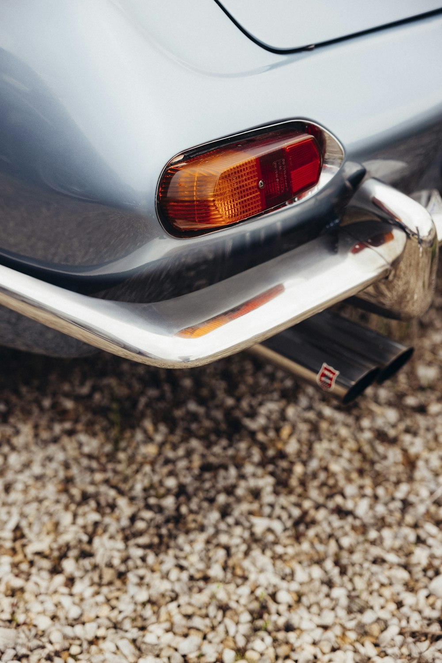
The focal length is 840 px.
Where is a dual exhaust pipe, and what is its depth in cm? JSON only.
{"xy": [335, 355], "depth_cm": 93.6}
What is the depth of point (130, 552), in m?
0.994
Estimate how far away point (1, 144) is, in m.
0.769
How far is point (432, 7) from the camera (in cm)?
96.2
